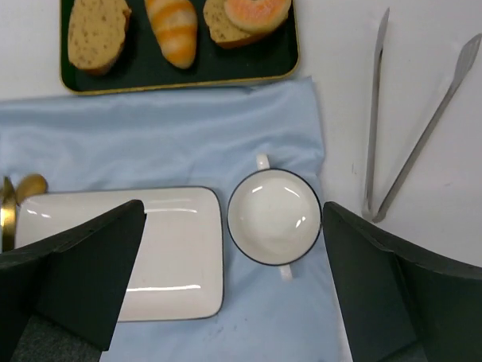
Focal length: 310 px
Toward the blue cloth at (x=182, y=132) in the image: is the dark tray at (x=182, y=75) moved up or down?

down

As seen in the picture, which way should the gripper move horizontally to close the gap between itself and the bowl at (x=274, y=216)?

right

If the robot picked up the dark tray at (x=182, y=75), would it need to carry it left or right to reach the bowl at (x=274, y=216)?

right

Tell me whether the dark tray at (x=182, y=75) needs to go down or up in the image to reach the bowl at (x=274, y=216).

down

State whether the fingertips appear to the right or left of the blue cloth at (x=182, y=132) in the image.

right

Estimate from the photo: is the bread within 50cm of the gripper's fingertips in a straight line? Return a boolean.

true

